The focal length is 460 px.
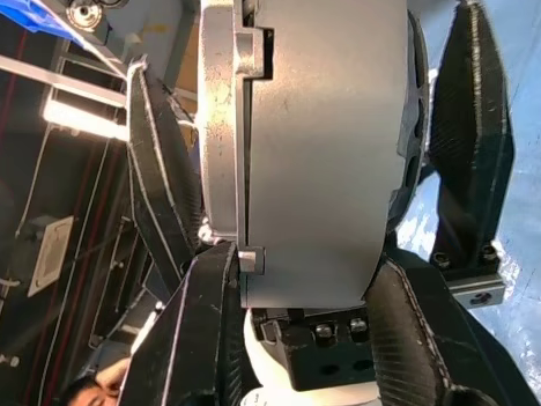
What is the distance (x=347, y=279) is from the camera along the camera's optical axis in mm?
87

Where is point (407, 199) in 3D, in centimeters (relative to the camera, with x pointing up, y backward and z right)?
(0.1, -9.7, 2.9)

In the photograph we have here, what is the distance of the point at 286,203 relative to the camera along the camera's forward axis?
78 mm

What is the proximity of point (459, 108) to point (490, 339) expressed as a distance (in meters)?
0.058

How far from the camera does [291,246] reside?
3.23 inches

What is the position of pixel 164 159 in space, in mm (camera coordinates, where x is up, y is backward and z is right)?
(10, -100, -23)

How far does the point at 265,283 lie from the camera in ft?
0.289

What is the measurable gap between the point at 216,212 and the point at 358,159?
30 millimetres

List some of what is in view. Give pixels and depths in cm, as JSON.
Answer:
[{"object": "motor housing", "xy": [318, 109], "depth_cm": 7.4}]

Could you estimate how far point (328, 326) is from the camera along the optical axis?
12.0 centimetres

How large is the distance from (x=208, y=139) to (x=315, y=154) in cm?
2.1

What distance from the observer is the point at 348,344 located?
0.403ft

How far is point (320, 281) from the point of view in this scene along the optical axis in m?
0.088

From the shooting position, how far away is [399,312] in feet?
0.243

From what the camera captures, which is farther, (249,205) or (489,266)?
(489,266)

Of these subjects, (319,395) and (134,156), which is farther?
(319,395)

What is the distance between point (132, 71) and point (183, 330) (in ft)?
0.199

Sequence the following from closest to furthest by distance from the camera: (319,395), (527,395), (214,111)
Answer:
(527,395) < (214,111) < (319,395)
